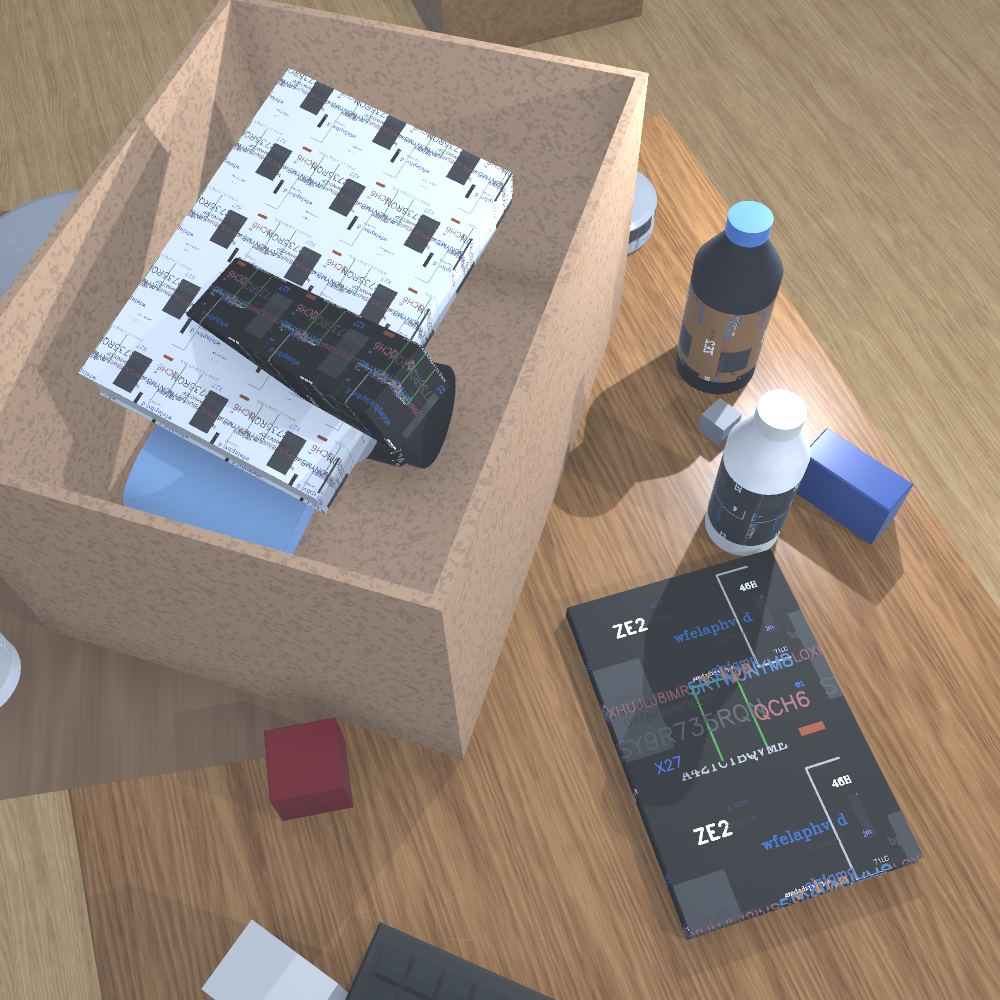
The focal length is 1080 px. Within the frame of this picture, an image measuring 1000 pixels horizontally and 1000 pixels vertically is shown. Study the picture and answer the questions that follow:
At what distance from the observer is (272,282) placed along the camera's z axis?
2.024ft

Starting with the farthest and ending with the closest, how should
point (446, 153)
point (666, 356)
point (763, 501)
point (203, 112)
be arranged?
point (666, 356)
point (203, 112)
point (763, 501)
point (446, 153)

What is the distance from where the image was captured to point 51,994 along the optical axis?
3.860ft

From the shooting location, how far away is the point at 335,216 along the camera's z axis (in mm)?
646

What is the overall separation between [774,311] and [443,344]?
0.886 ft

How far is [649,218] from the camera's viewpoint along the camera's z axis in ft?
2.929

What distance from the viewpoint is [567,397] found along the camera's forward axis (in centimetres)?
72.3

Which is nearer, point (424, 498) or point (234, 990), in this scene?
point (234, 990)

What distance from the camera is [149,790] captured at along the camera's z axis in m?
0.683

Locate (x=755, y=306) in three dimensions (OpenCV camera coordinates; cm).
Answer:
(17.8, -13.4, 75.2)

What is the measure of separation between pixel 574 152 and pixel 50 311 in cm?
36.6

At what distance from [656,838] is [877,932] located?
0.137 m

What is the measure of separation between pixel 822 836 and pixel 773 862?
0.035 m

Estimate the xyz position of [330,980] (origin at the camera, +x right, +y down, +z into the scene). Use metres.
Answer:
(-0.091, 0.258, 0.582)

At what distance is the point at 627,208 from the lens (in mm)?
769

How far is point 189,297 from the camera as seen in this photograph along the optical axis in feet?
2.075

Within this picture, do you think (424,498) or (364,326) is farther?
(424,498)
